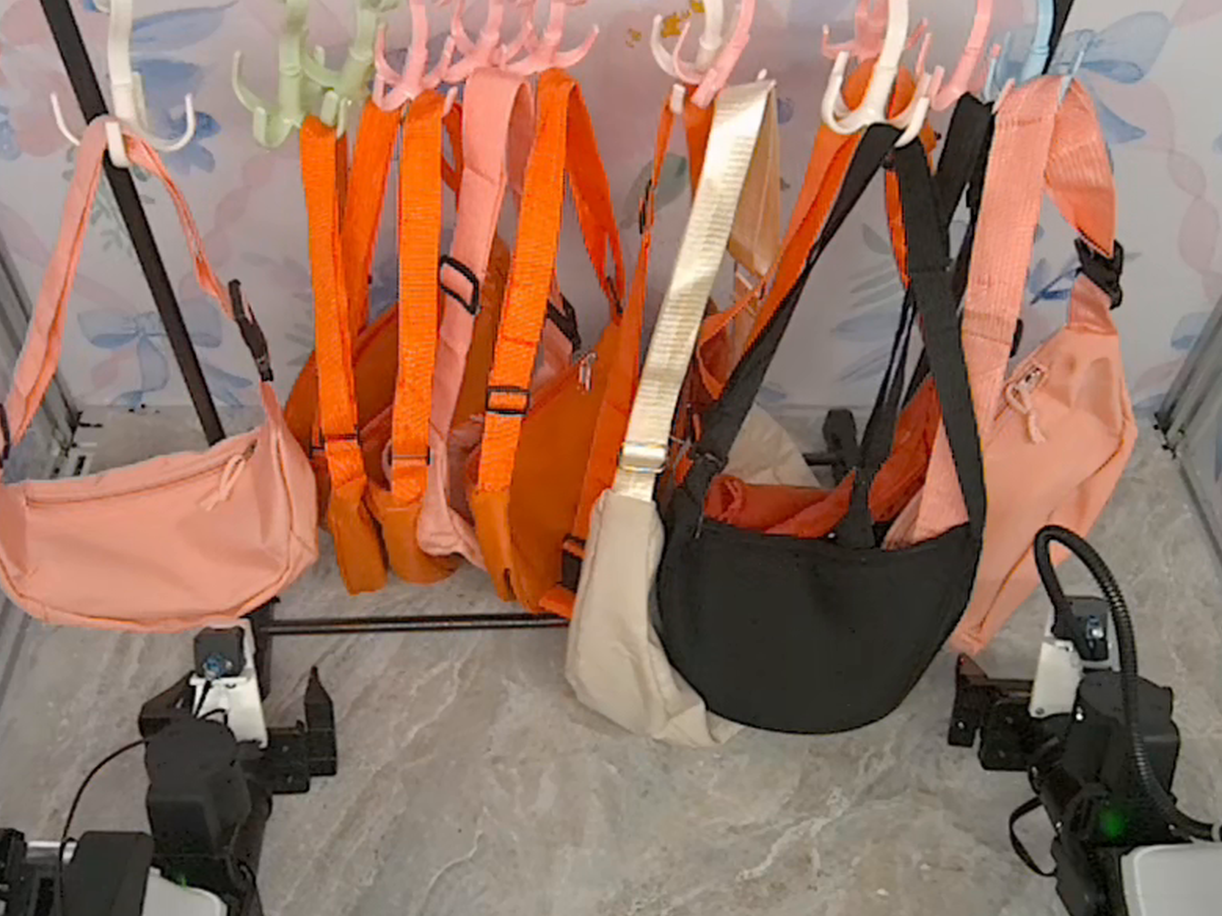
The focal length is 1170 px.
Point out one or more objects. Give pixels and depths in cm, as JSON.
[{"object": "black crossbody bag front", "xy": [763, 628], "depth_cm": 96.5}, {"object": "beige crossbody bag", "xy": [617, 662], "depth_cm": 91.8}, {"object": "orange bags left cluster", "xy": [465, 399], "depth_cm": 87.2}]
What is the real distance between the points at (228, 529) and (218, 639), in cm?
17.0
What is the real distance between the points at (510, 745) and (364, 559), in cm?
20.1
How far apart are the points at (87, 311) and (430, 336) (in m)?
0.532
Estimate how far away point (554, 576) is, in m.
0.998
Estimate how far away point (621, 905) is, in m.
0.906
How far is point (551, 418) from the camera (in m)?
1.024
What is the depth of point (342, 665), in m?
1.045
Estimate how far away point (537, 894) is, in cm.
91.2
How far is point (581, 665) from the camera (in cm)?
92.8
